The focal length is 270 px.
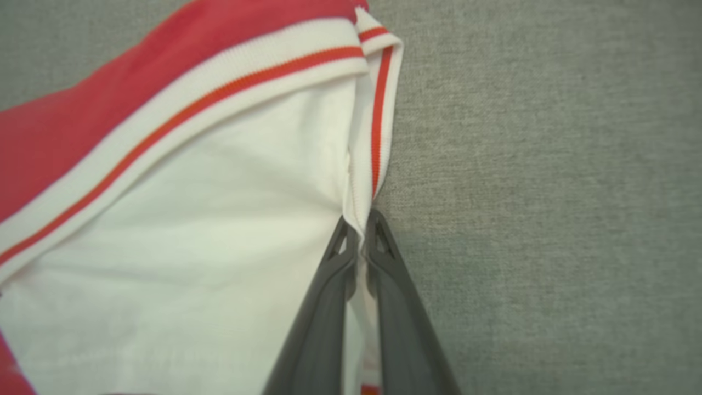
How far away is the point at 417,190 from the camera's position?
99 mm

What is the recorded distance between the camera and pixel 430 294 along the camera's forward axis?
9.8cm

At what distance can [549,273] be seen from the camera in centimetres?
9.2

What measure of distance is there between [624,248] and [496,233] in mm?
44

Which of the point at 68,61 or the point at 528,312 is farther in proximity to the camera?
the point at 68,61

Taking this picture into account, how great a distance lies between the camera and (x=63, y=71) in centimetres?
13.1

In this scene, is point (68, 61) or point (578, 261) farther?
point (68, 61)

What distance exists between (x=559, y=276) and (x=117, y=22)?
0.734ft

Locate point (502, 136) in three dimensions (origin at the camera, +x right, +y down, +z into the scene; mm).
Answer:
(55, -22, 97)

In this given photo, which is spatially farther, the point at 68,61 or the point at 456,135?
the point at 68,61

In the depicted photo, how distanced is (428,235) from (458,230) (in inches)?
0.43

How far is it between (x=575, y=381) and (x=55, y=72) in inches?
10.63

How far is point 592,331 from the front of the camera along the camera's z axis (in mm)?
90

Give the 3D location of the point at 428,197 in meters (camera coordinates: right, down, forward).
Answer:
(0.029, 0.001, 0.099)

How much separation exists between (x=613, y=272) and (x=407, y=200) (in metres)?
0.07

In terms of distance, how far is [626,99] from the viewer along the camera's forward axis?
92mm

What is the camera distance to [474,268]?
0.10 m

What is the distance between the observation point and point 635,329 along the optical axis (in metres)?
0.09

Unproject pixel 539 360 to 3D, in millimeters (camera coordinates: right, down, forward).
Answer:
(67, 58, 92)

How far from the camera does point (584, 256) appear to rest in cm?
9.1

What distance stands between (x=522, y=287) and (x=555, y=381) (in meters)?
0.04
